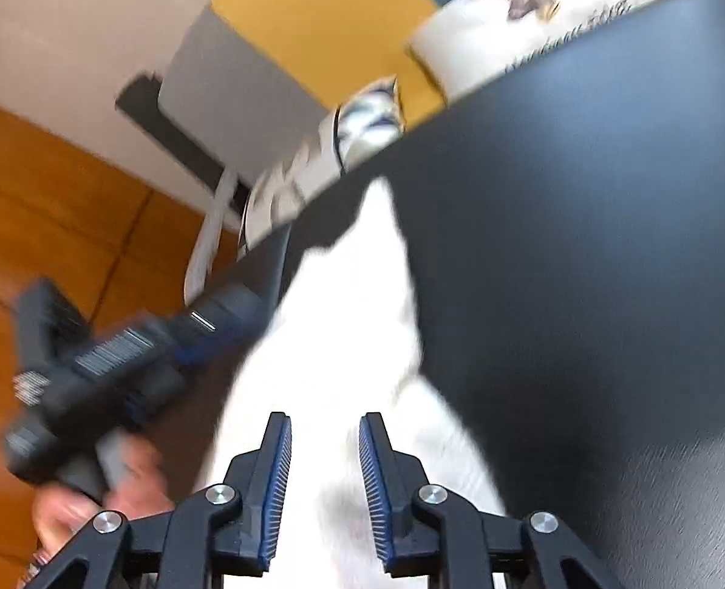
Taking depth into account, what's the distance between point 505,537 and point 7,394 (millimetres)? about 1310 mm
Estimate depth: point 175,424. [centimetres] about 49.6 cm
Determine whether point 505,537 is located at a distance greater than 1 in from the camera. yes
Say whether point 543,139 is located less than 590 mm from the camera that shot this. yes
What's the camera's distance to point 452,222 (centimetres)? about 27.8 cm
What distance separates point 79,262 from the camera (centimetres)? about 108.0 cm
